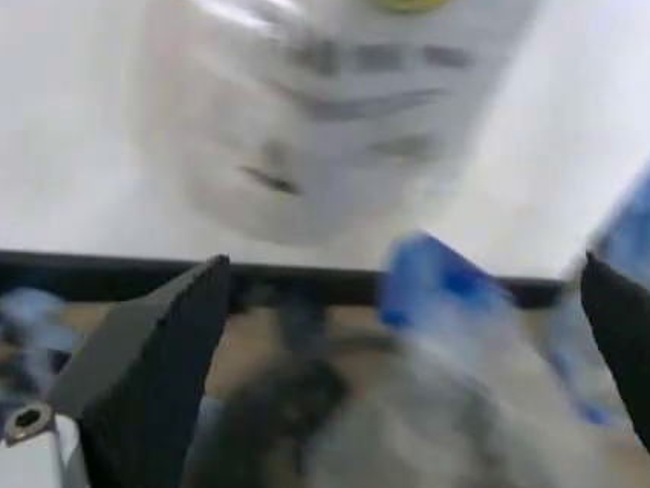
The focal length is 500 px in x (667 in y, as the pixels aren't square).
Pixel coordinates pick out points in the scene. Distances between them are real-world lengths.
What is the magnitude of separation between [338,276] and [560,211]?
0.331m

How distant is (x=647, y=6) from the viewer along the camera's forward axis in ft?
1.664

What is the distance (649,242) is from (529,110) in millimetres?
524

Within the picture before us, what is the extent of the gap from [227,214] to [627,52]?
46.5cm

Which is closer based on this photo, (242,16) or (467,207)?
(242,16)

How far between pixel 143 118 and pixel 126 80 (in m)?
0.045

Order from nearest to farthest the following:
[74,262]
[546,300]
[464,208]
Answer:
[74,262]
[464,208]
[546,300]

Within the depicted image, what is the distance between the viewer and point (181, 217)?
51.7cm

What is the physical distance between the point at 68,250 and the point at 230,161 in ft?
0.768

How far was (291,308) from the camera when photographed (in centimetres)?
61.3

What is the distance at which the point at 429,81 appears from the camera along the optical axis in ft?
1.392

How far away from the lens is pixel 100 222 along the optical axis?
49.5 cm

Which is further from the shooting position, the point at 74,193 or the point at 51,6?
the point at 74,193

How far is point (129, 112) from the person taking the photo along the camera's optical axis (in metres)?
0.435

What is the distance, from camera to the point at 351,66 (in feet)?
1.135

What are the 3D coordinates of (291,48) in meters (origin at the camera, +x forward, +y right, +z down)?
(0.332, -0.021, -0.095)

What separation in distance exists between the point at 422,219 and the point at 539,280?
302 mm

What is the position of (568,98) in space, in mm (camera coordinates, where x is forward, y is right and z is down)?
(556, 281, -125)

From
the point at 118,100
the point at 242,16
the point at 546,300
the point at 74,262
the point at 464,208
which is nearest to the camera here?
the point at 242,16

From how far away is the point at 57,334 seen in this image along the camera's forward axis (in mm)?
507

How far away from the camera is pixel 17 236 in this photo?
1.584 ft

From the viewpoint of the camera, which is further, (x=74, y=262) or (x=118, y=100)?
(x=74, y=262)

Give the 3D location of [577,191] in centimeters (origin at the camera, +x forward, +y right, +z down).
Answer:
(67.4, 35.6, -5.5)
